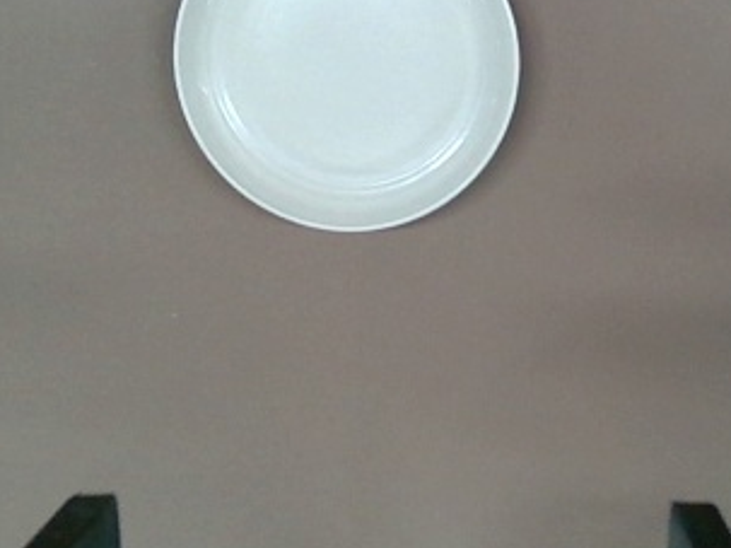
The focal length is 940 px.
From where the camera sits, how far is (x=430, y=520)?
0.660m

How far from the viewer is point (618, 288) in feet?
1.933

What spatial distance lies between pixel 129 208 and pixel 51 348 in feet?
0.369

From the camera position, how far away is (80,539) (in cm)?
14.4

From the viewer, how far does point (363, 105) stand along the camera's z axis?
0.560 metres

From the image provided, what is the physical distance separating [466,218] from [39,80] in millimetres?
274

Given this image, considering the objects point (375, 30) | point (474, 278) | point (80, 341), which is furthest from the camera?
point (80, 341)

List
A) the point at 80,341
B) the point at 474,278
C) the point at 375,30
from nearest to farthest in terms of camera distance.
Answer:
the point at 375,30, the point at 474,278, the point at 80,341

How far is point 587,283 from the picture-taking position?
590 mm

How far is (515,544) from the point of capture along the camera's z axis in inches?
26.00

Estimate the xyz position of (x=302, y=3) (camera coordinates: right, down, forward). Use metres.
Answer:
(-0.037, -0.159, 0.543)

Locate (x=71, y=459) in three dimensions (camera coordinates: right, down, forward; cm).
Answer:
(-19.7, 12.4, 66.9)

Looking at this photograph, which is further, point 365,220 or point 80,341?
point 80,341

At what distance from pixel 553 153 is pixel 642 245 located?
0.273 ft

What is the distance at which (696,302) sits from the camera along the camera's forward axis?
1.926 feet

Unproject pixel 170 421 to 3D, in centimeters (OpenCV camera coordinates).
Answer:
(-12.8, 9.6, 65.2)

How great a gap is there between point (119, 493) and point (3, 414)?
0.094 meters

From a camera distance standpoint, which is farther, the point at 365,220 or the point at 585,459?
the point at 585,459

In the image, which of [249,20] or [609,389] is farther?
[609,389]

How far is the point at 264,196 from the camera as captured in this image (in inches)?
22.51

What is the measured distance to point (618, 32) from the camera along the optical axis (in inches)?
21.05

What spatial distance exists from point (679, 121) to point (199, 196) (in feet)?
0.989

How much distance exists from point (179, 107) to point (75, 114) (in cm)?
6.4
